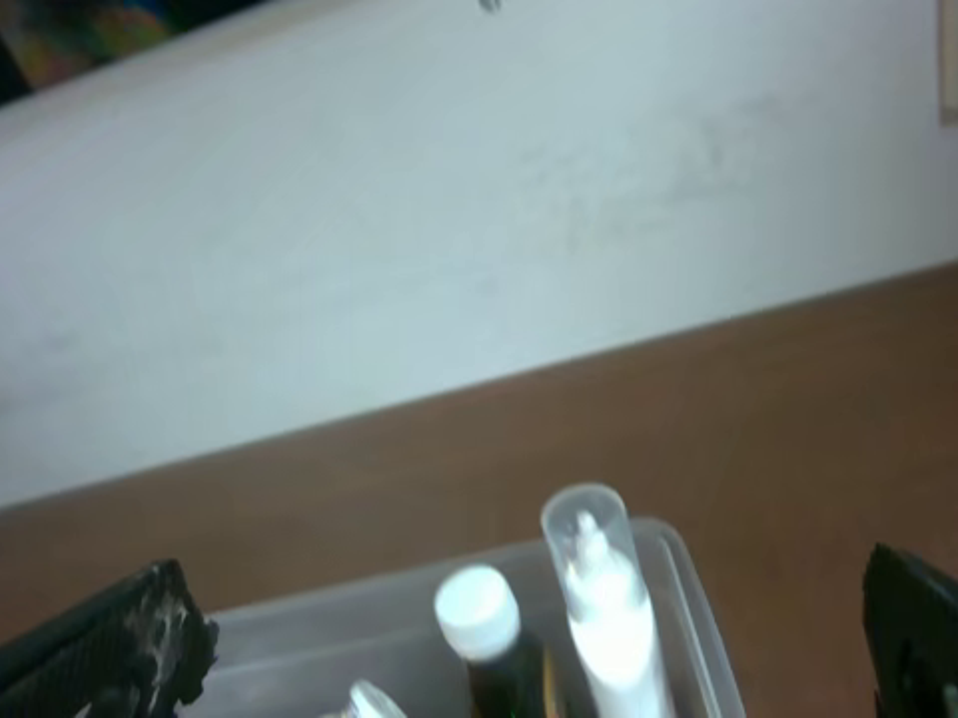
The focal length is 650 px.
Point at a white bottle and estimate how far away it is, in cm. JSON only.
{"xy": [583, 515], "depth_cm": 22.6}
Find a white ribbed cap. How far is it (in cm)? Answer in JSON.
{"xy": [478, 611], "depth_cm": 24.3}
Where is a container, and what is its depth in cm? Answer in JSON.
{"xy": [318, 639], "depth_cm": 31.4}
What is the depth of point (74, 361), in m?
0.695
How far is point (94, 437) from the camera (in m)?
0.736
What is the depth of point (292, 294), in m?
0.654
